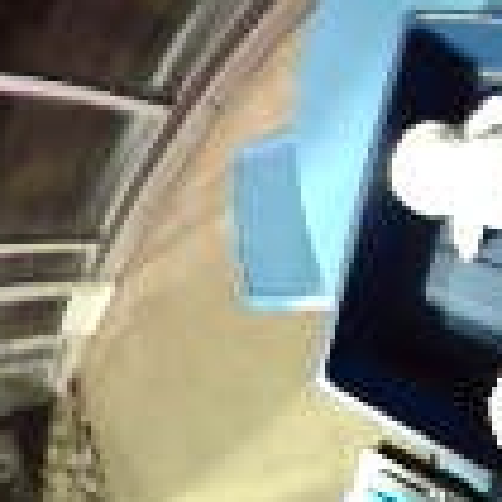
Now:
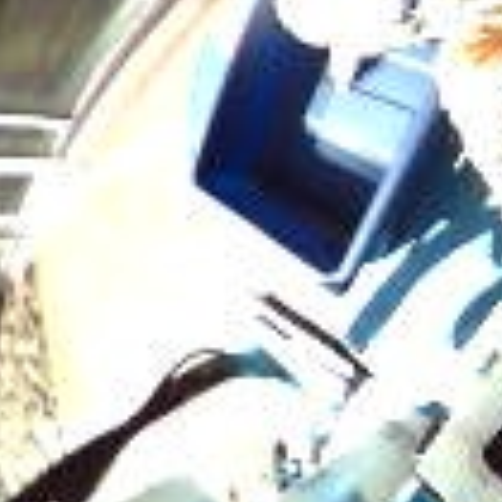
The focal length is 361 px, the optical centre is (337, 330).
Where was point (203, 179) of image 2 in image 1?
[333, 371]
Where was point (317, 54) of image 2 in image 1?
[433, 223]
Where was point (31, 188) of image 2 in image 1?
[67, 308]
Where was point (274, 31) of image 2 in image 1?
[389, 202]
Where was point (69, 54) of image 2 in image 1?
[86, 175]
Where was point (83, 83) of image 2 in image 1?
[107, 204]
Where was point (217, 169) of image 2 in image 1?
[343, 356]
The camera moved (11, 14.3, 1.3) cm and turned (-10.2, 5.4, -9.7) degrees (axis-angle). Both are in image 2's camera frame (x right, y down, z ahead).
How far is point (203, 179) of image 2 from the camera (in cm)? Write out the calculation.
Same point in image 1: (333, 371)
Lens distortion: too large to triangulate
Estimated depth: about 38.0 cm
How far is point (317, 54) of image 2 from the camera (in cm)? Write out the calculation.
Same point in image 1: (433, 223)
Lens distortion: too large to triangulate
Estimated depth: about 35.3 cm
